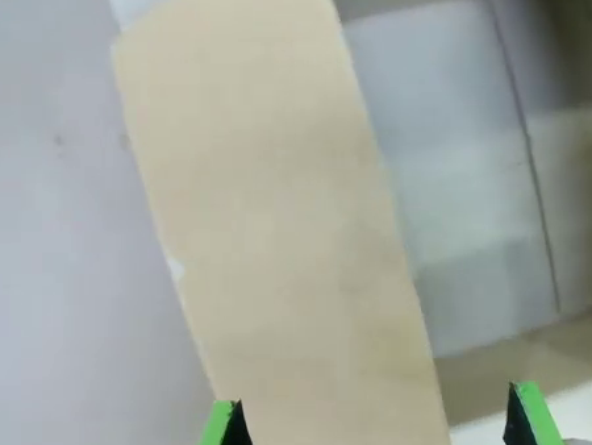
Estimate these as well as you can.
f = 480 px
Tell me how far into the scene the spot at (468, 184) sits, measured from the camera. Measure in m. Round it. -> Looks like 0.32 meters.
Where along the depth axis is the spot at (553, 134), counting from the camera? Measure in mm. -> About 307 millimeters.
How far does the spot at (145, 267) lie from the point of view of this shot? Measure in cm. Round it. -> The depth is 35 centimeters.
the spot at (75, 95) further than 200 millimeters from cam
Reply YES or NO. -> YES
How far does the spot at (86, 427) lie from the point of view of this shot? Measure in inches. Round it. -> Close to 14 inches.
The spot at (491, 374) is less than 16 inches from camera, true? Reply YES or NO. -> YES
